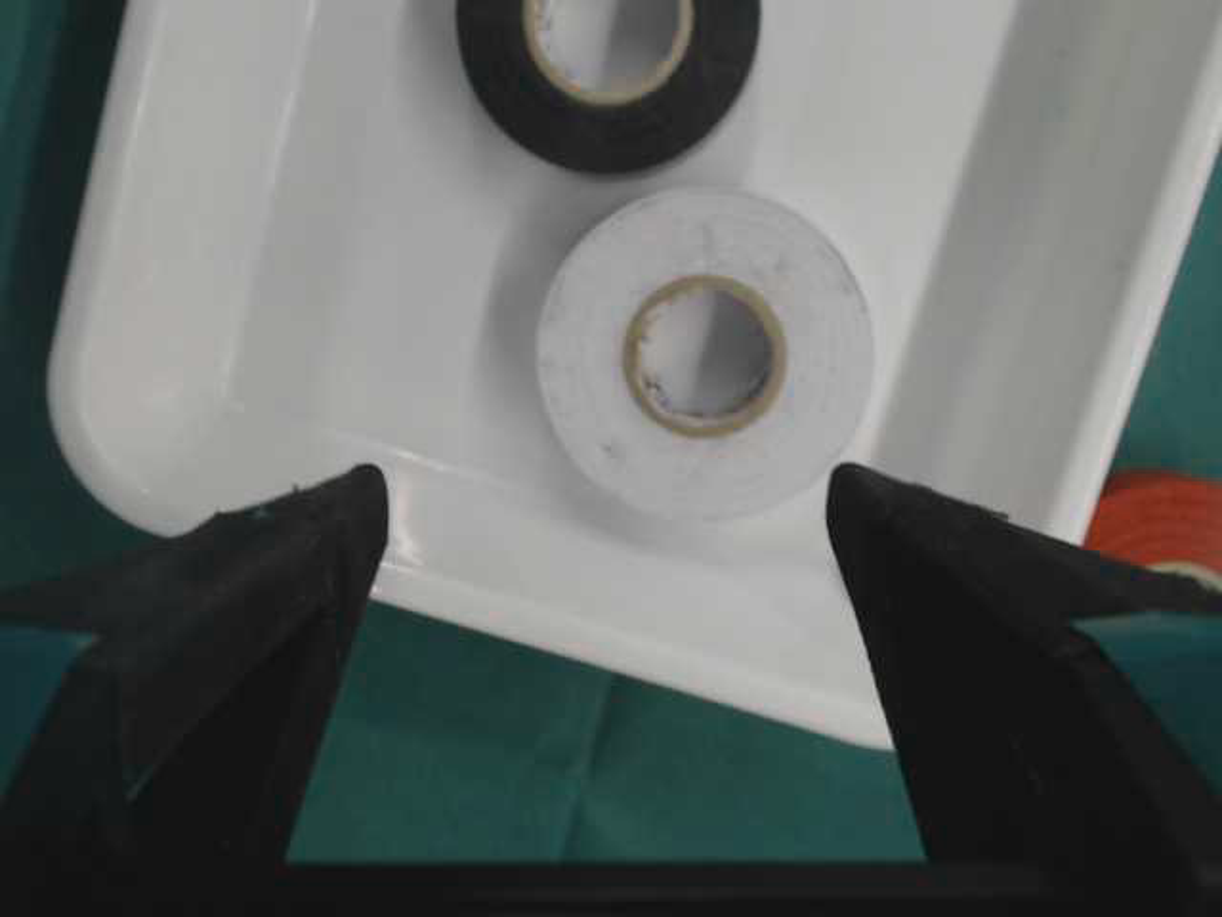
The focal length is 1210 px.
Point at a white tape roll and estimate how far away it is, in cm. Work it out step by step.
Position in the image: (707, 348)
Edge pixels: (539, 355), (871, 355)
Size in the image = 871 − 539 = 332 px
Physical size ≈ 7.9 cm
Depth = focal length × physical size ÷ size in the image = 1210 × 7.9 ÷ 332 = 28.8 cm
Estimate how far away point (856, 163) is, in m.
0.287
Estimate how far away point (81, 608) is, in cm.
10.5
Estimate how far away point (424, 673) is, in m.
0.309
